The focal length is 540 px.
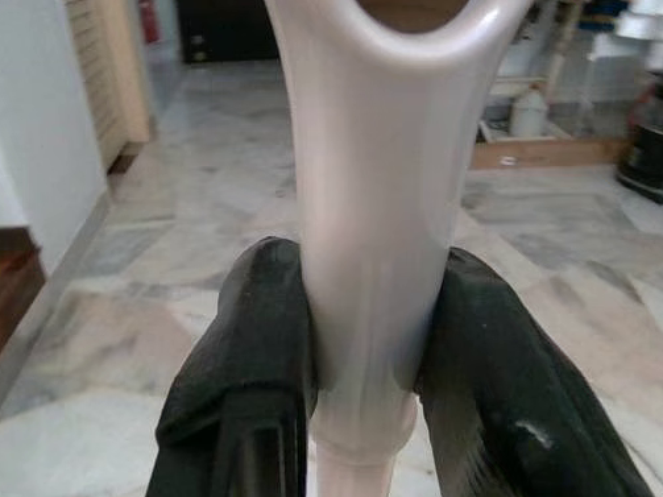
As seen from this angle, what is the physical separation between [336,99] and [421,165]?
12 mm

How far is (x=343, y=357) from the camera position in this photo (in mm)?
84

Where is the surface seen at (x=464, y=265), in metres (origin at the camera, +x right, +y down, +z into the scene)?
(0.021, 0.003, 0.086)

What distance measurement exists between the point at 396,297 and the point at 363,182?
1.9cm

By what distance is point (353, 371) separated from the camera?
8.6 centimetres

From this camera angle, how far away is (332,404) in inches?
3.75

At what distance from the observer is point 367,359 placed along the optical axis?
83mm

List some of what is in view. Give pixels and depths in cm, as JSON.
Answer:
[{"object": "broom handle", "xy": [371, 243], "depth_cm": 6.8}]

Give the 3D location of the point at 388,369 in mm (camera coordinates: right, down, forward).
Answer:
(9, 19, 86)

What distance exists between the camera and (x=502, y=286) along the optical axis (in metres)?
0.09

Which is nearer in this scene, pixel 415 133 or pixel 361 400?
pixel 415 133

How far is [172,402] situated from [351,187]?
0.04m

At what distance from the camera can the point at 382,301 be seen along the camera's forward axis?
0.07 metres

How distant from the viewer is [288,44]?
0.06m

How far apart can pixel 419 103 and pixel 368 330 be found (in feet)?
0.12

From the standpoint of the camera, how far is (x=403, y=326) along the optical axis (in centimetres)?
7.8
